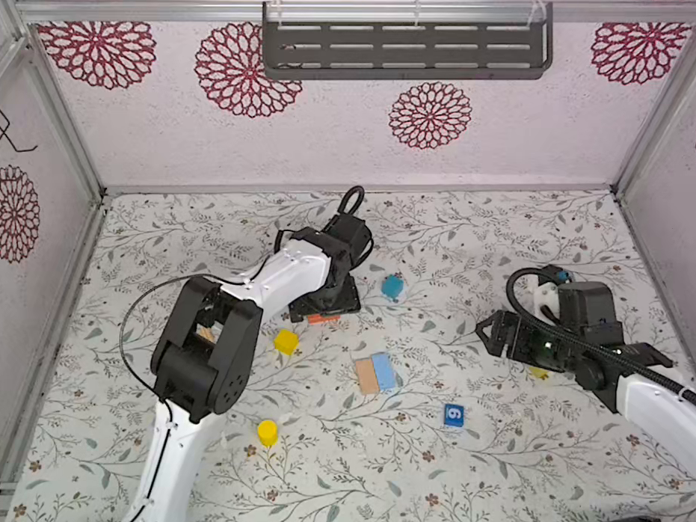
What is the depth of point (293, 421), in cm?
90.5
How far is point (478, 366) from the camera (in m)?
0.969
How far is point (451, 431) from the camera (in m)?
0.894
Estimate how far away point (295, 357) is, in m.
0.979
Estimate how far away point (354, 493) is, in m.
0.836
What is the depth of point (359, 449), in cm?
87.5
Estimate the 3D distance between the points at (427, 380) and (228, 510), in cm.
37.7
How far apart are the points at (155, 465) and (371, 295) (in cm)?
54.3
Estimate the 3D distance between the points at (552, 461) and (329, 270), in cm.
47.4
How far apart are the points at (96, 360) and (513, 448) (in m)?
0.715
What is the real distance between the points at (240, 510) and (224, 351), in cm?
37.3
